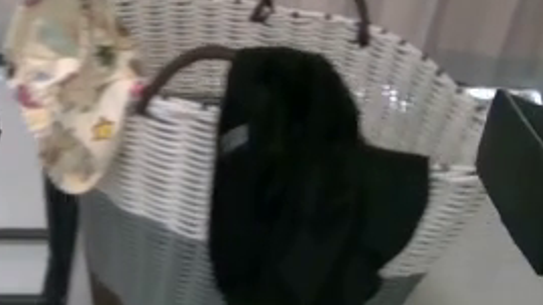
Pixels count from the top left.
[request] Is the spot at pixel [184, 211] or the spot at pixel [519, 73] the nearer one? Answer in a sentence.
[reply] The spot at pixel [184, 211] is closer.
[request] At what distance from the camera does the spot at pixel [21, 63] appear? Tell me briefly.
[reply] Looks like 55.7 cm.
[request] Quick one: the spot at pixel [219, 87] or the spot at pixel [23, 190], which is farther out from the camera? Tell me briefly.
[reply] Looks like the spot at pixel [23, 190].
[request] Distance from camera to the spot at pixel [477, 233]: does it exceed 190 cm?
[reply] no
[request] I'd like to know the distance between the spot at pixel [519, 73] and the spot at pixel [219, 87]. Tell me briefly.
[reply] Estimated: 90.2 cm.
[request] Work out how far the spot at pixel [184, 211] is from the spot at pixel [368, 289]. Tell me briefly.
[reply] About 18.8 cm, straight-line.
